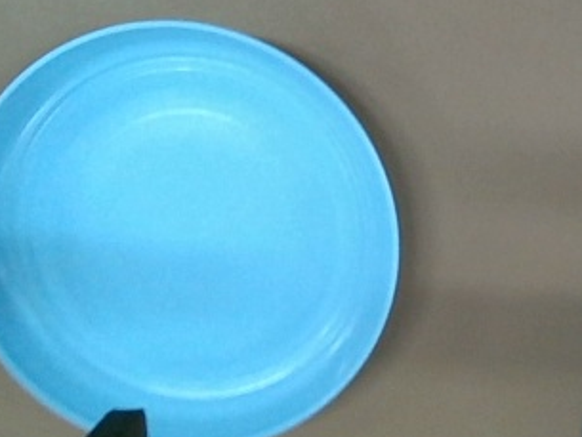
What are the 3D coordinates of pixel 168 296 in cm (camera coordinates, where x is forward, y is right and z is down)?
(37.3, -5.7, 3.7)

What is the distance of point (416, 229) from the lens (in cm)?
35.2

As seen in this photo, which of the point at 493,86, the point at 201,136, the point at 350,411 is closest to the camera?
the point at 493,86

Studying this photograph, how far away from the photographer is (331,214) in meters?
0.350

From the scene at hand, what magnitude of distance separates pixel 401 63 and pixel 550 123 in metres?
0.075

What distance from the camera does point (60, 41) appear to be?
0.359 m

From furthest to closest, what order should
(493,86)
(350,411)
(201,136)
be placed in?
(350,411), (201,136), (493,86)

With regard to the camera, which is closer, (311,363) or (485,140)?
(485,140)

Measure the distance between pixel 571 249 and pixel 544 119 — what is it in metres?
0.065

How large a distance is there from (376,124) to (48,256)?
0.548ft

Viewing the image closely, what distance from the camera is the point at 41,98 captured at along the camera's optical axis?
35.0 cm

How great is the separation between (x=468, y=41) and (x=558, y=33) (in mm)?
42

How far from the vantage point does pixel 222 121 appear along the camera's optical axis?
35.0 centimetres

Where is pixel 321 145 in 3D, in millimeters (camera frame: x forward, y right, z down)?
(342, 15, -34)

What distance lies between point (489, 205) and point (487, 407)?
10.4 cm

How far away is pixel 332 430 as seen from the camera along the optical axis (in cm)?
38.2

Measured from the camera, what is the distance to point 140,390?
38.2 centimetres

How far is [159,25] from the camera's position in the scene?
1.076ft

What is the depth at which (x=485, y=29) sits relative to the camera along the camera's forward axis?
324 mm

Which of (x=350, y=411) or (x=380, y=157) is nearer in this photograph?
(x=380, y=157)

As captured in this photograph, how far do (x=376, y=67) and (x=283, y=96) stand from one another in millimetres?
45

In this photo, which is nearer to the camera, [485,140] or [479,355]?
[485,140]

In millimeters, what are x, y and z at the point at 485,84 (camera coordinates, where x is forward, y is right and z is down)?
(330, 90, -62)
